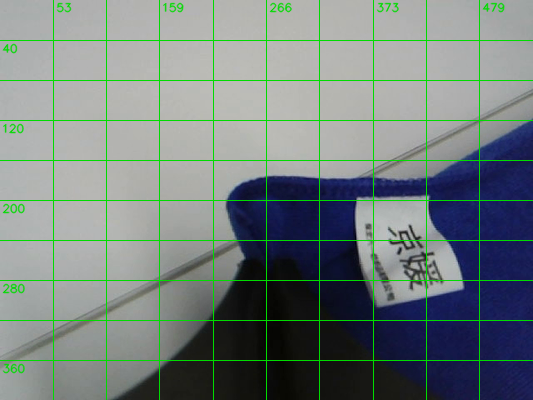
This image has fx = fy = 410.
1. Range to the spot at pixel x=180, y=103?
0.249 metres.
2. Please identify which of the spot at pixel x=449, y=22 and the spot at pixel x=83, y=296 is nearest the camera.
The spot at pixel x=83, y=296.
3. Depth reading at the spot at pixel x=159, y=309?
0.175 metres.
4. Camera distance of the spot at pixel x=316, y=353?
0.072 metres.
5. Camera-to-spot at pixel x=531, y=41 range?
0.270 metres.
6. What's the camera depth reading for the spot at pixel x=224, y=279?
0.182 metres.
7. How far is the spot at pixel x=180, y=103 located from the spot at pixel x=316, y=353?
0.202 metres.
